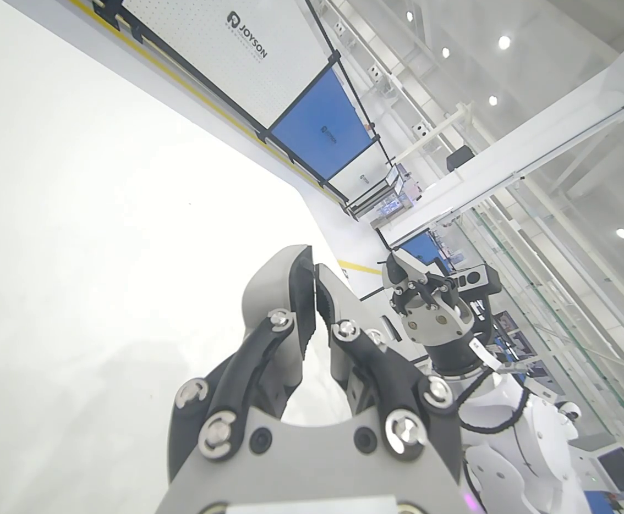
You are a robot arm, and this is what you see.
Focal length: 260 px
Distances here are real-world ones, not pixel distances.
The direct distance between the point at (192, 193) and the point at (89, 501) works out to 0.32 m.
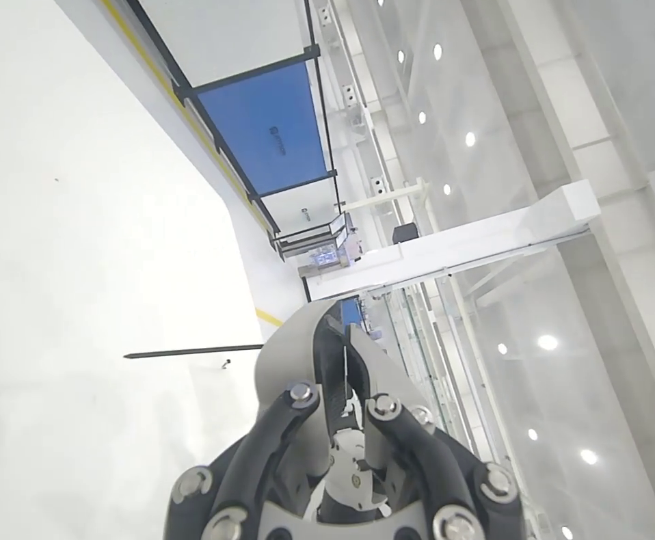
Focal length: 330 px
The direct distance between the point at (422, 26) and the point at (606, 335) works out to 5.27 m.
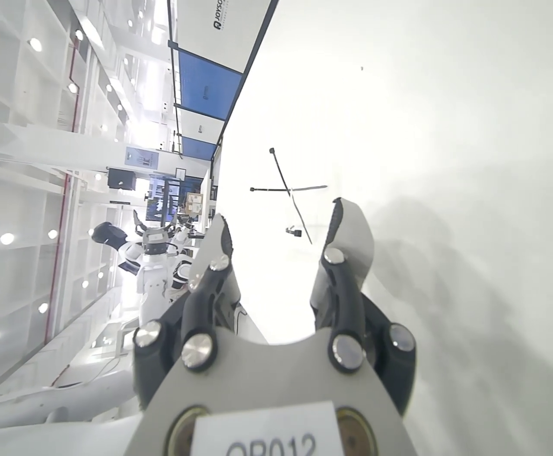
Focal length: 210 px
The direct distance between the point at (64, 288) and the point at (314, 97) works out to 7.86 m.
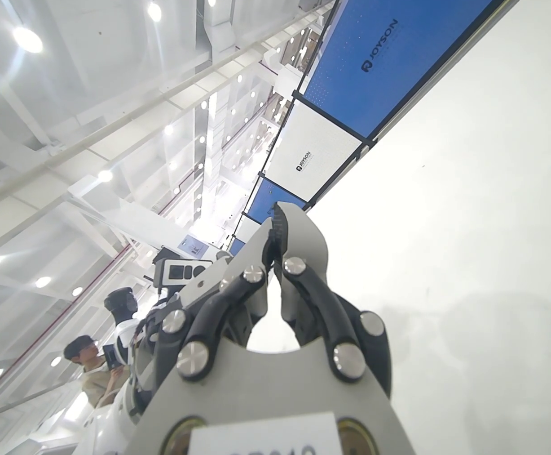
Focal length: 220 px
The direct distance between the point at (113, 170) and the point at (167, 98) works out to 2.81 m.
